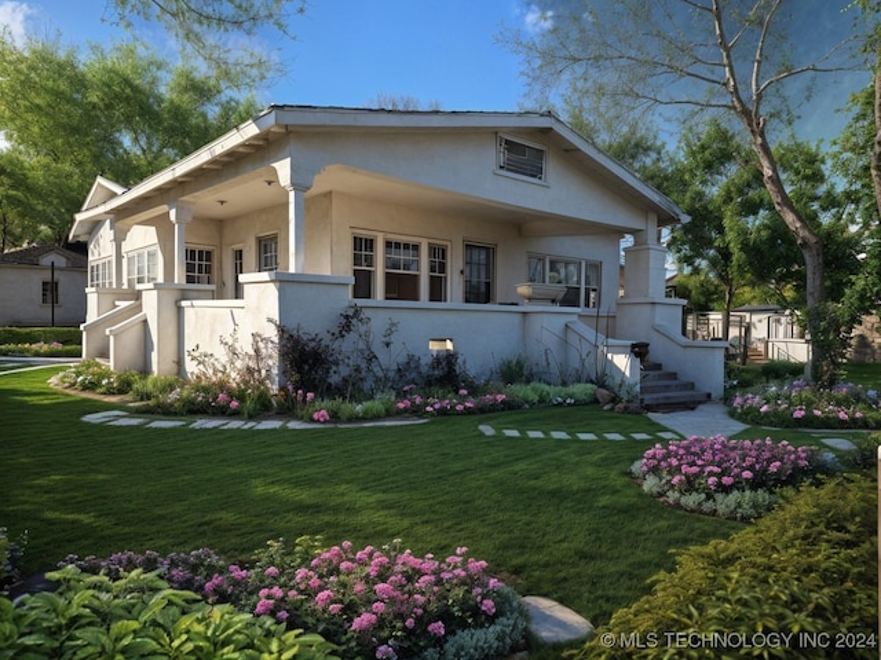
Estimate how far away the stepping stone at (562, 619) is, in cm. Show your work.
Edges: (521, 599), (590, 633)
Actual size ≈ 35.8 cm
Apparent size = sqrt((590 - 521)^2 + (633 - 599)^2) = 77 px
Focal length ≈ 560 px
Distance from the camera = focal length * actual size / apparent size = 560 * 35.8 / 77 = 260.4 cm
